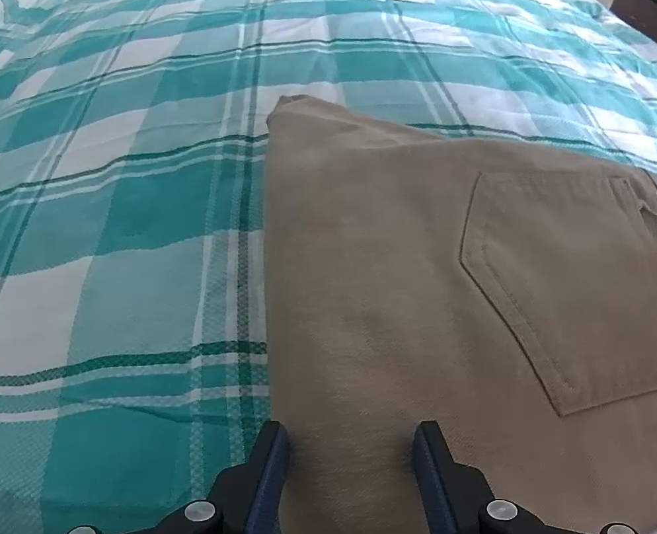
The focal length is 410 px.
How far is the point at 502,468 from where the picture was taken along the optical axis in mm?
111

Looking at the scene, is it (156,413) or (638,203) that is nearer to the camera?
(156,413)

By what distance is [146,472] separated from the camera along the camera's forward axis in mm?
136

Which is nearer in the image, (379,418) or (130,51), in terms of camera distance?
(379,418)

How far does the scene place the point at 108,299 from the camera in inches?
7.86

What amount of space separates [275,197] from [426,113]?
19.9 cm

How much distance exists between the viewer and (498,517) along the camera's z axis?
0.064 metres

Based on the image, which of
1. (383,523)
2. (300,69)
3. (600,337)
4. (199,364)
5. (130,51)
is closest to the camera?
(383,523)

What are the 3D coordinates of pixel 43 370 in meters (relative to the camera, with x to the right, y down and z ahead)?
(-0.149, 0.047, 0.169)

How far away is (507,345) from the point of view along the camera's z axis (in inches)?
5.28

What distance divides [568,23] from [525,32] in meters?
0.208

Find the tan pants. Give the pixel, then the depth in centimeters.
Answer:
[420,302], 14.3 centimeters

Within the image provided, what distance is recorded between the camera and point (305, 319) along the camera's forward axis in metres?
0.141

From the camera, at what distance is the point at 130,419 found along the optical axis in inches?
6.00

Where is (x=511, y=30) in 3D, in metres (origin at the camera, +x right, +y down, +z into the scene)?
(0.252, -0.353, 0.477)

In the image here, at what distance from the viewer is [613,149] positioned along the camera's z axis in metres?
0.320

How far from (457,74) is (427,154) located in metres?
0.240
